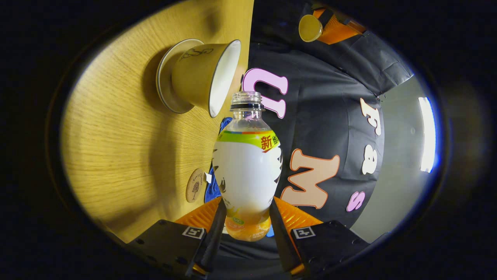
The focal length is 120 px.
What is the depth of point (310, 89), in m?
0.60
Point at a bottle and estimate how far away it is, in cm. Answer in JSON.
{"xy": [247, 156], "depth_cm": 8.0}
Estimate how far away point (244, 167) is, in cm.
8.1
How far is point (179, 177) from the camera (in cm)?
17.5
